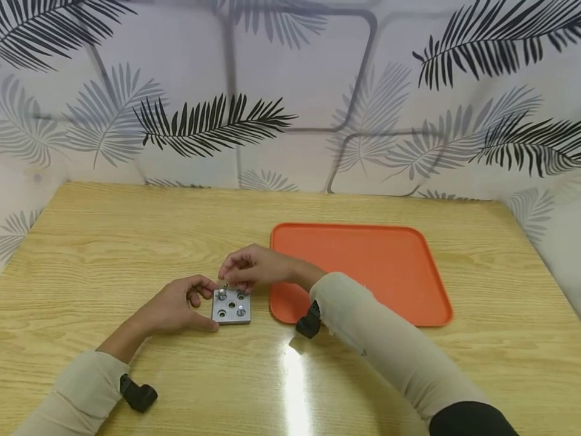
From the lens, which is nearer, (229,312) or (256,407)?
(256,407)

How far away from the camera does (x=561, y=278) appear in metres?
0.60

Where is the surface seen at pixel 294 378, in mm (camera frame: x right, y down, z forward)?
(5, 258, 453)

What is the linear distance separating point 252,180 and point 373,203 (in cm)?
27.2

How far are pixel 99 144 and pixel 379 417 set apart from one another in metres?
0.67

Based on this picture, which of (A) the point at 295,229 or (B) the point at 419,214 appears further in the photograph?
(B) the point at 419,214

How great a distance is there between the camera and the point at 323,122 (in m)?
0.53

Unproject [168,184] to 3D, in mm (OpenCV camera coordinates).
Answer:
(-266, -82, 672)

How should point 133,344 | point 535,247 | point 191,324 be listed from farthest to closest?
1. point 535,247
2. point 191,324
3. point 133,344

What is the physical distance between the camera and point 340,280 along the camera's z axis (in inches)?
16.59

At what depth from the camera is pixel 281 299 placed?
1.714 feet

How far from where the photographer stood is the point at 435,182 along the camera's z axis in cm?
67.2

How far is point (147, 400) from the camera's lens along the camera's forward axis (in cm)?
39.6

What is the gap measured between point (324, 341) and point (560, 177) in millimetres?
543

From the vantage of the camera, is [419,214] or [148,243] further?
[419,214]

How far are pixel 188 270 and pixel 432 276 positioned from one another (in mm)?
437

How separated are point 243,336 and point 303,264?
0.16 meters

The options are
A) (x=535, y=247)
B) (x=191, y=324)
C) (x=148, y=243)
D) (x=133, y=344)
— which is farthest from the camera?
(x=535, y=247)

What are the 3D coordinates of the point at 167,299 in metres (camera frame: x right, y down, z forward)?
(-0.175, 0.127, 0.436)

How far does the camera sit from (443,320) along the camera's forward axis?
20.76 inches

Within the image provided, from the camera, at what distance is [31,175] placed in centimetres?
57.1

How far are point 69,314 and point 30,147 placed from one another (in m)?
0.33

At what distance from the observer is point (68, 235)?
1.901ft
